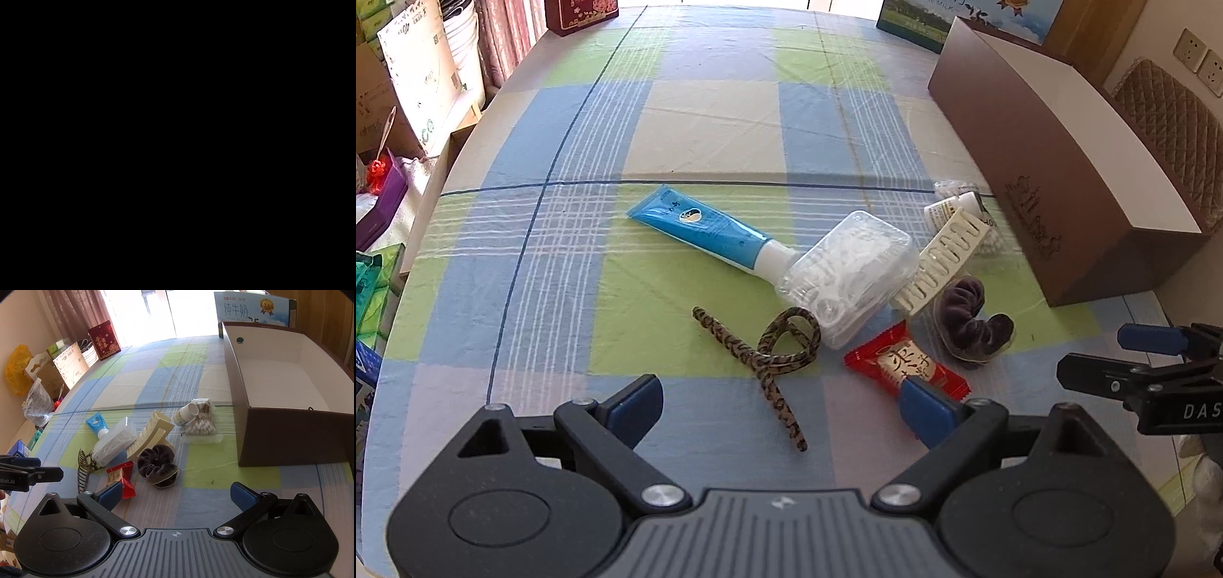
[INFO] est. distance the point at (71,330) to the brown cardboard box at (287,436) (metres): 2.169
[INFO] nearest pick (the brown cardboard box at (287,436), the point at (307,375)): brown cardboard box at (287,436)
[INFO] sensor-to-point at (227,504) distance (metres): 0.207
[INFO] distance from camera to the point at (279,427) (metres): 0.154
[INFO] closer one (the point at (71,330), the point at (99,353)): point at (99,353)
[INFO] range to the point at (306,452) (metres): 0.180
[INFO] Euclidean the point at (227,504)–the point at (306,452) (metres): 0.138
